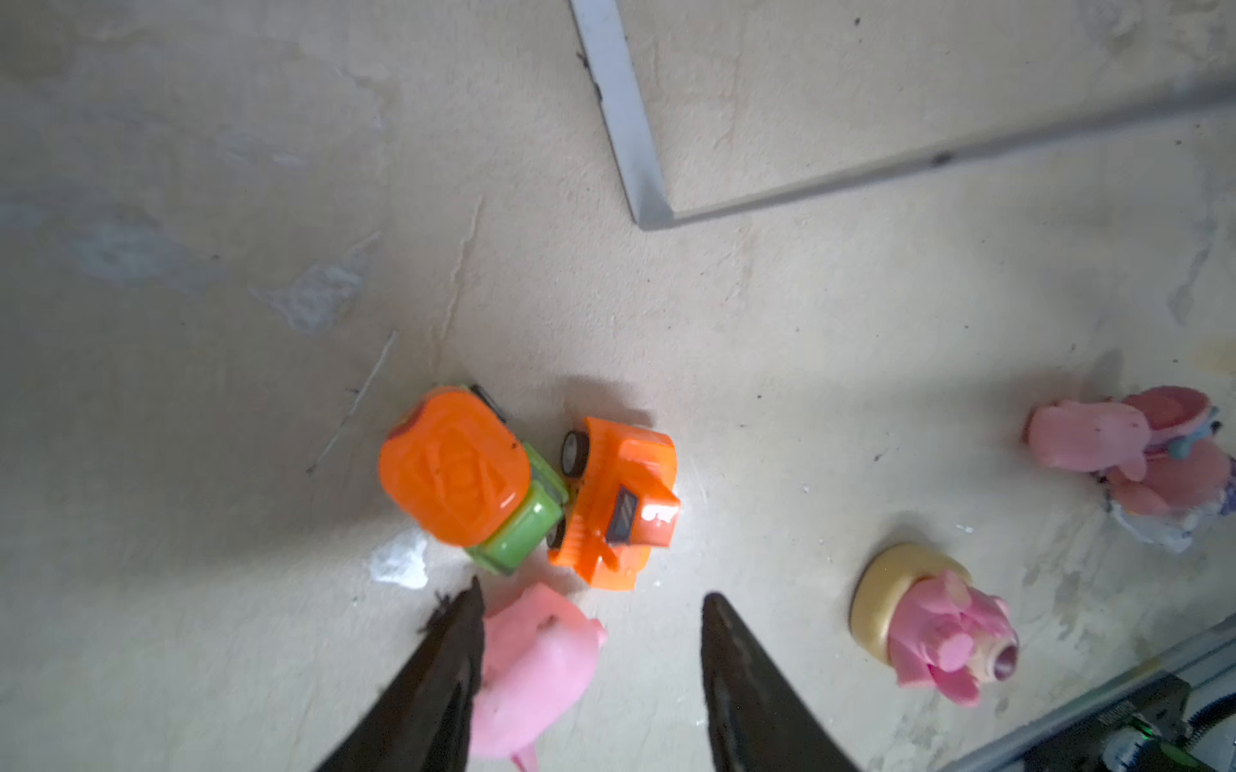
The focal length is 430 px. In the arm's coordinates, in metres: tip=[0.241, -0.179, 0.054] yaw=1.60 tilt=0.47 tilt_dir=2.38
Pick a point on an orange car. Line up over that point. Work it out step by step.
Orange car: at (620, 462)
Spot straight below the gripper: (554, 552)
Error right in the image ≈ 0.017 m
Error up in the image ≈ 0.025 m
Image right, in the arm's axes = (cos(yaw), sin(yaw)) = (cos(1.60), sin(1.60)) = (-0.029, 1.000)
Image up, in the arm's axes = (-sin(yaw), cos(yaw)) = (-1.000, -0.029)
Move = error right × image right + error up × image up = 0.017 × (-0.029, 1.000) + 0.025 × (-1.000, -0.029) = (-0.025, 0.016) m
Target = tip + move = (0.241, -0.179) + (-0.025, 0.016) = (0.216, -0.163) m
Distance to move = √((-0.025)² + 0.016²) = 0.030 m
Lined up to begin with (within 0.02 m)? 0.030 ≥ 0.02, so no
